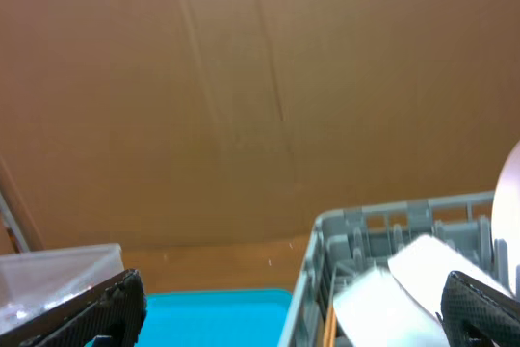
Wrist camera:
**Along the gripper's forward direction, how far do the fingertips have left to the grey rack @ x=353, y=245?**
323 mm

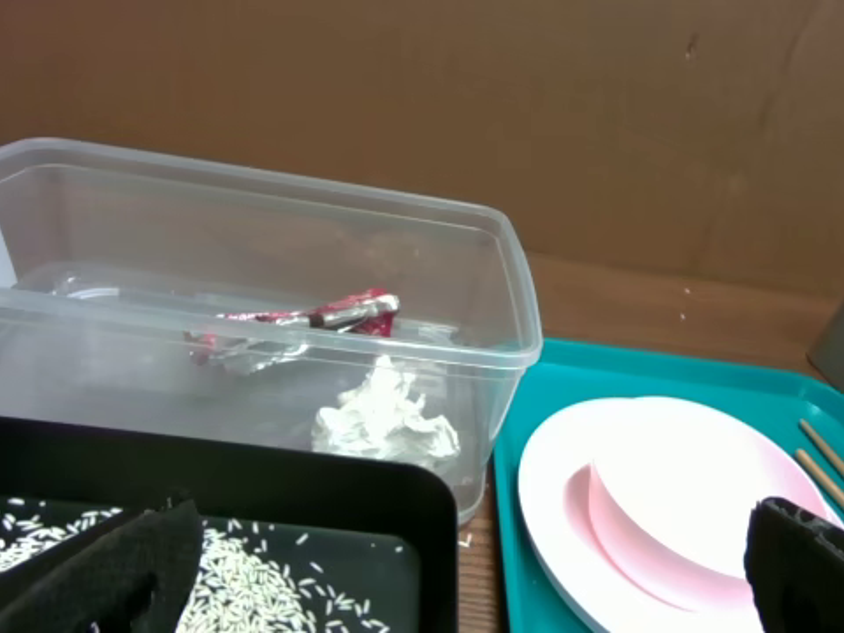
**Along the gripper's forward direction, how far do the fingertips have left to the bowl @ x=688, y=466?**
191 mm

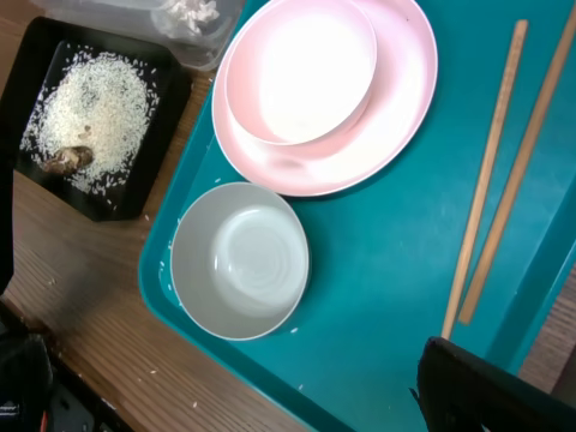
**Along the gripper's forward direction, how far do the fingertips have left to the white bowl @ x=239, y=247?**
232 mm

